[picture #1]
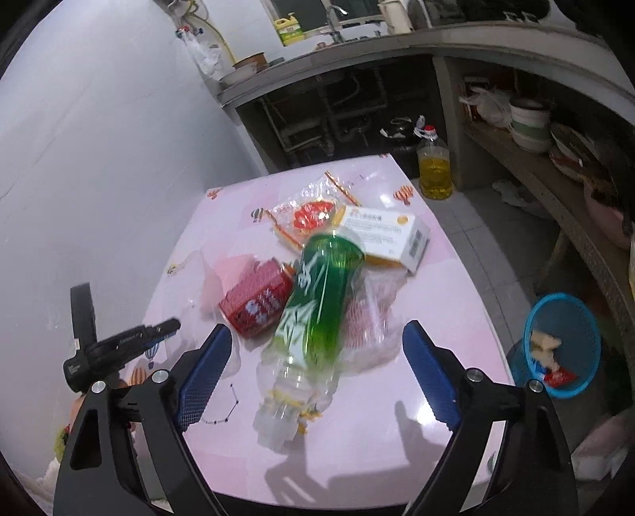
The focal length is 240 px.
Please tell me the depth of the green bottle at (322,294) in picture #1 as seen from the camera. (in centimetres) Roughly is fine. 23 cm.
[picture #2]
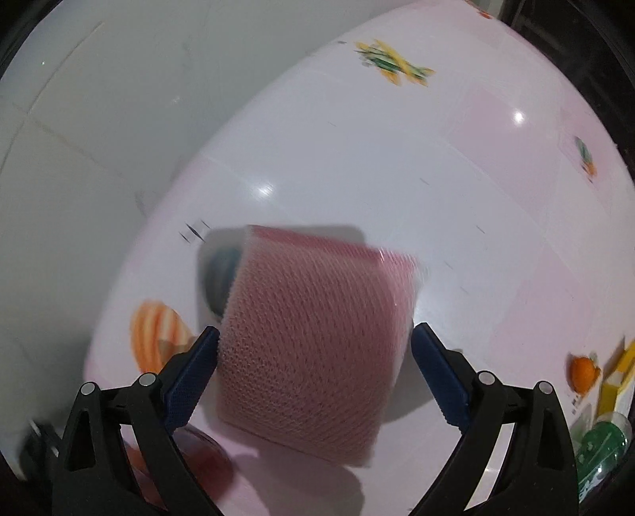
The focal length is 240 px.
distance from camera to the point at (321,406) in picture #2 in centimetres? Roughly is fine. 9 cm.
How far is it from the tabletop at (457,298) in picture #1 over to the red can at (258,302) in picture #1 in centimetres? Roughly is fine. 22 cm.
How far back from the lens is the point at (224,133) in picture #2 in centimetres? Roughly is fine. 15 cm.
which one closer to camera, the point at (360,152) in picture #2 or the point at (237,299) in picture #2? The point at (237,299) in picture #2.
